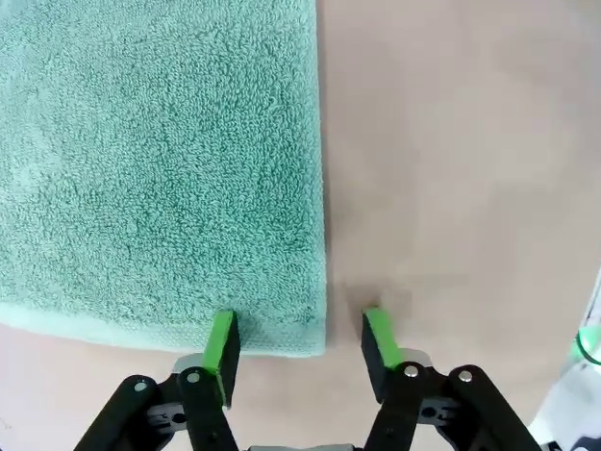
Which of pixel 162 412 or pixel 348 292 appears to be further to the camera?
pixel 348 292

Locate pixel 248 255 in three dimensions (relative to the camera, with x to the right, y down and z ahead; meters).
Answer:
(-0.021, 0.012, 0.140)

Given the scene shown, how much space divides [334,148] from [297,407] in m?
0.136

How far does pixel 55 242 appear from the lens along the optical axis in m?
0.145

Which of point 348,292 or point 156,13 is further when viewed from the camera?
point 348,292

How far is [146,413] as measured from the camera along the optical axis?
86 millimetres

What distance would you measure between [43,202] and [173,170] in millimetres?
76

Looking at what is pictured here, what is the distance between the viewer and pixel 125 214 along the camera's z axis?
13.7 centimetres

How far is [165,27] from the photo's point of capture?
0.110 metres

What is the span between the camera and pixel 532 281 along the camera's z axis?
0.457ft

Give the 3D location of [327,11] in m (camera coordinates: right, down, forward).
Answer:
(0.009, -0.076, 0.107)

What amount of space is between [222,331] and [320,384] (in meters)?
0.066

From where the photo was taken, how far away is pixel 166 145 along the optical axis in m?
0.126

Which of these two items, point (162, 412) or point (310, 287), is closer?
point (162, 412)

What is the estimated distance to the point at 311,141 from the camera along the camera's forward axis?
124 mm

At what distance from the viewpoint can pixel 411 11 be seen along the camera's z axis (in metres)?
0.105

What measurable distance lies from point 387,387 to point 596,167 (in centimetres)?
13.6
